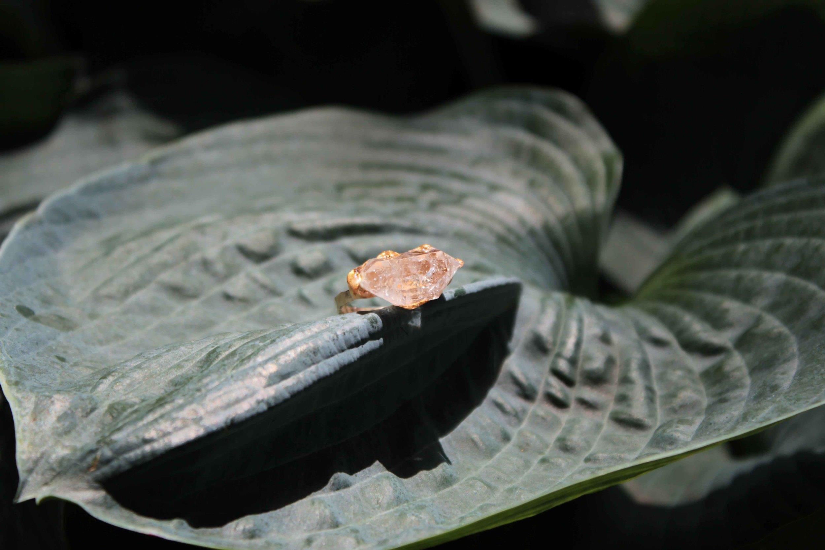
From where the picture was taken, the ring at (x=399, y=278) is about 20 cm away.
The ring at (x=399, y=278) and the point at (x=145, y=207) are 10 cm apart.
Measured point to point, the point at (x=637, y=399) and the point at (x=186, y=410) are 10 cm apart.
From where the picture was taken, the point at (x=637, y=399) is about 22 cm away.
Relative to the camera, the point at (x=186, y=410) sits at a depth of 18 cm.
